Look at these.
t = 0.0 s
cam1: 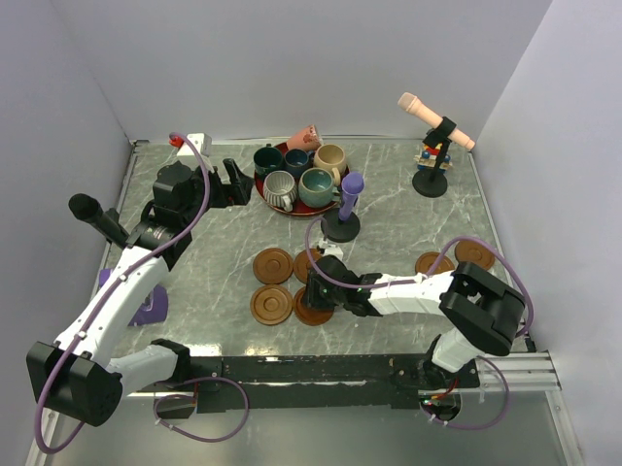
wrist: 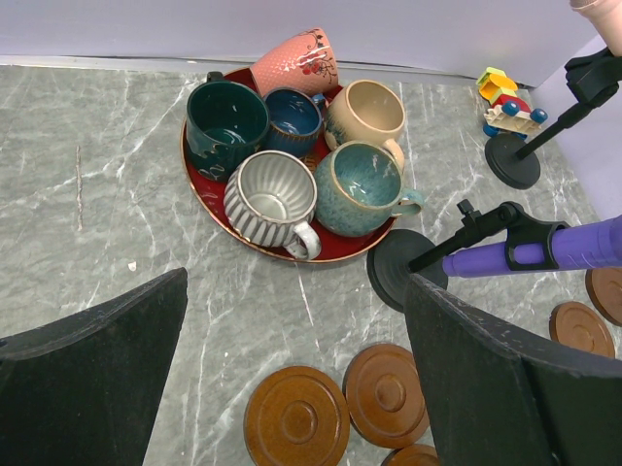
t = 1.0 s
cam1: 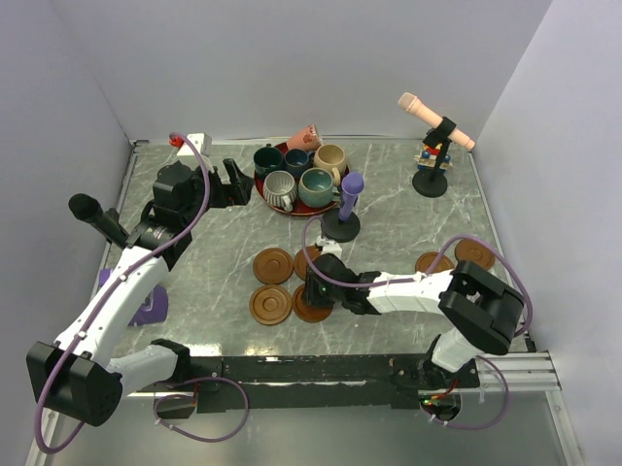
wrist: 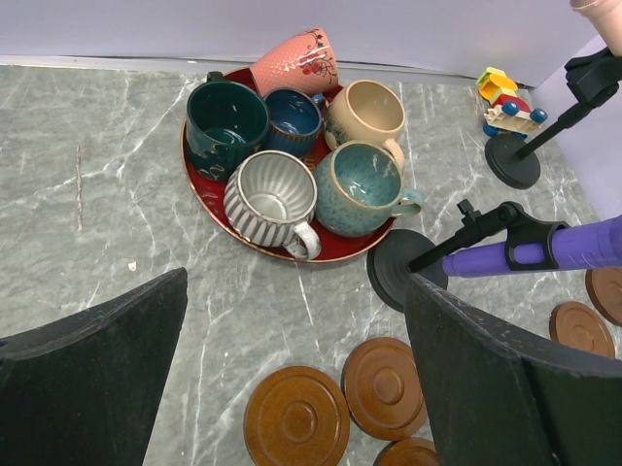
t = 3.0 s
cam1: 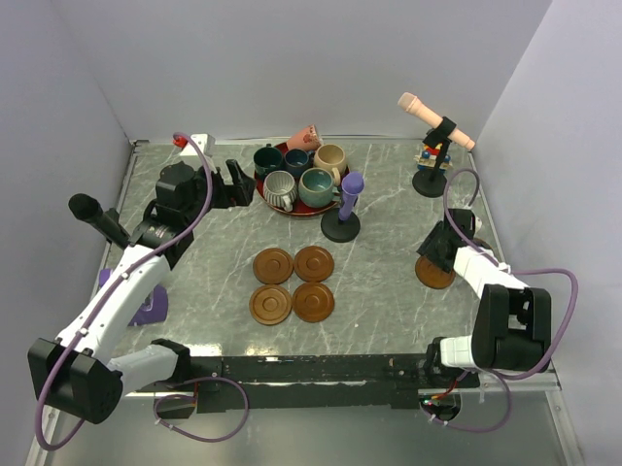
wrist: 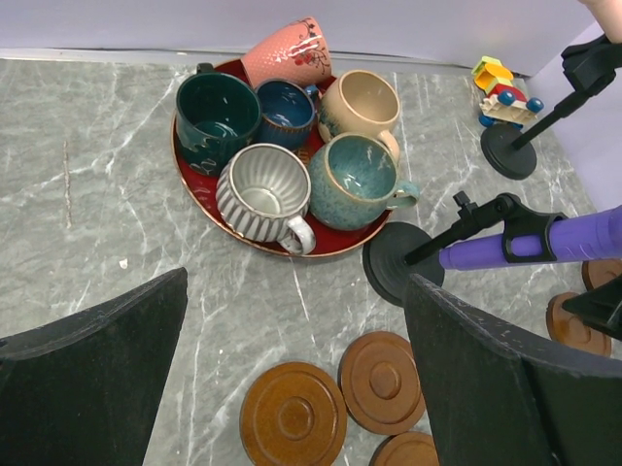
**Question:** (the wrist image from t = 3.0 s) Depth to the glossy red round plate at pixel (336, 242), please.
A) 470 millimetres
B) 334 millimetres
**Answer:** A

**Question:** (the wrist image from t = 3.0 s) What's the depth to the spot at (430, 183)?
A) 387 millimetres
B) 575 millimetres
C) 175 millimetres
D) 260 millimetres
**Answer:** B

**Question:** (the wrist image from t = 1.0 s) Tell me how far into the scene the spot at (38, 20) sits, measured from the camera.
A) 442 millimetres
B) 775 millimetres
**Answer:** A

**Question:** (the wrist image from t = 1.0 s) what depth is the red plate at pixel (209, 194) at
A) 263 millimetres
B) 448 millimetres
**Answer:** B

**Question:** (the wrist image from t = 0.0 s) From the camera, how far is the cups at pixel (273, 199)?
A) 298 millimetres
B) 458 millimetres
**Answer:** B

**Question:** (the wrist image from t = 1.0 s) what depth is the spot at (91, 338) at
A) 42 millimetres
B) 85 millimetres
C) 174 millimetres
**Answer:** B

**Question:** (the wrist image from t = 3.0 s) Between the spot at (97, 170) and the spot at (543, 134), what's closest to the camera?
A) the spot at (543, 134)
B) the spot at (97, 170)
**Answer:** B

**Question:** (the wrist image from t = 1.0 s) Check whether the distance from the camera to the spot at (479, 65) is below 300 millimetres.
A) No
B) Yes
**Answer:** A

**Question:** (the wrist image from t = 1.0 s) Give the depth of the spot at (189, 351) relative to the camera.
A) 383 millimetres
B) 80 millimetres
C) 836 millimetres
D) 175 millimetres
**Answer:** A

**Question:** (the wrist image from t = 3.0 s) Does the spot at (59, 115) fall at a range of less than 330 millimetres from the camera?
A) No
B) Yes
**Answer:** A

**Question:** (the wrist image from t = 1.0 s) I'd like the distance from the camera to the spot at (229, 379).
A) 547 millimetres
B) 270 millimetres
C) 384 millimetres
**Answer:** C

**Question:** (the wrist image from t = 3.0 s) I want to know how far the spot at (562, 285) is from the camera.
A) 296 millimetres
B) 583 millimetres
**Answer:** B

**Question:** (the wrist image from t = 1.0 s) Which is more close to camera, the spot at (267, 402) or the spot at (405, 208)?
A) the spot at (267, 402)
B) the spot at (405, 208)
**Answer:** A

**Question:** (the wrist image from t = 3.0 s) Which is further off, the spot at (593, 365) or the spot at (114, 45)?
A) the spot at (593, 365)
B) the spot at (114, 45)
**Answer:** B

